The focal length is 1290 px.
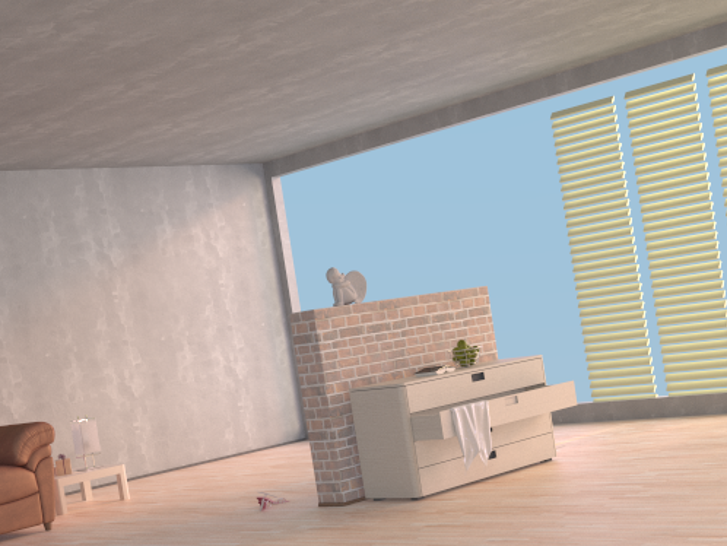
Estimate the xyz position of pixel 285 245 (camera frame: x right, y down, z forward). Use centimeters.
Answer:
(-68, -23, 1148)

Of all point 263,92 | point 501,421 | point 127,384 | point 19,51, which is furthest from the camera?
point 127,384

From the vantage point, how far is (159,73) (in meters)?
7.27

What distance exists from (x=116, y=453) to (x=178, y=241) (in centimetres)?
185

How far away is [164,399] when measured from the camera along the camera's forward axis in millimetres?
10500

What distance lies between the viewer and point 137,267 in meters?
10.5

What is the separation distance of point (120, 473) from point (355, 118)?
315 centimetres

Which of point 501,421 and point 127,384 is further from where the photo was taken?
point 127,384

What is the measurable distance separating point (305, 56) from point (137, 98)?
115 cm

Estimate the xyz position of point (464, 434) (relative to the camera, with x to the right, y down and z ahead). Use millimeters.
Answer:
(517, 822, 6545)

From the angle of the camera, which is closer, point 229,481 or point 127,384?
point 229,481

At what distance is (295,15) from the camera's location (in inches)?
252

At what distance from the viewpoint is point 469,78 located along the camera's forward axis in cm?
882

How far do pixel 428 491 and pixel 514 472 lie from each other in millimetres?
705

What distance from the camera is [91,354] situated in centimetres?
1011

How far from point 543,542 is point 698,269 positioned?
4.01 metres

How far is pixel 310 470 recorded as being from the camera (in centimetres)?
884

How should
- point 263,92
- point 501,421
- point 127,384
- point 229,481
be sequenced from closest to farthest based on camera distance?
point 501,421
point 263,92
point 229,481
point 127,384

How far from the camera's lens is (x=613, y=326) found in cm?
902

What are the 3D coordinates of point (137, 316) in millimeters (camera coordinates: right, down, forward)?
(-1803, 350, 10442)

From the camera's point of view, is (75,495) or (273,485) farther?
(75,495)

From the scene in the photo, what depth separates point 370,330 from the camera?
712 cm

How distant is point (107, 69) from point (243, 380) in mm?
4558
